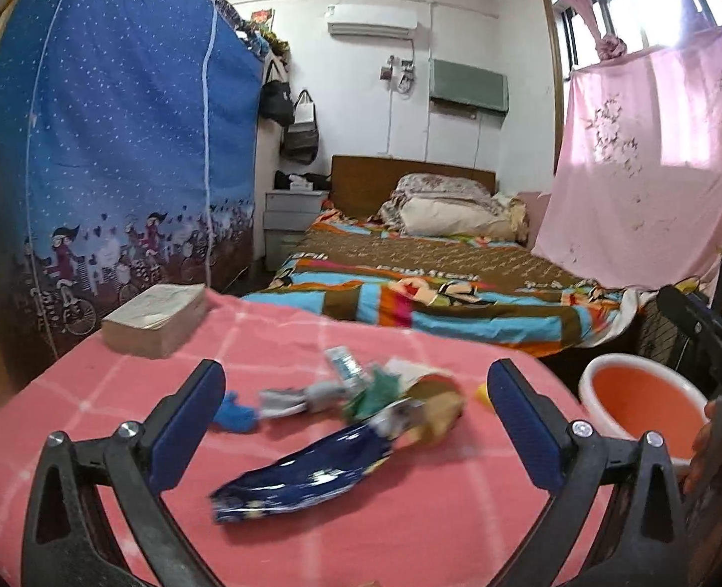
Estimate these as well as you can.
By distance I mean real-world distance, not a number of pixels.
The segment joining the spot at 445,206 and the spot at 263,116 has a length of 52.7 inches.
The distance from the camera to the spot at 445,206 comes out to 76.9 inches.
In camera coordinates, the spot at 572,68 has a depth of 46.9 inches.
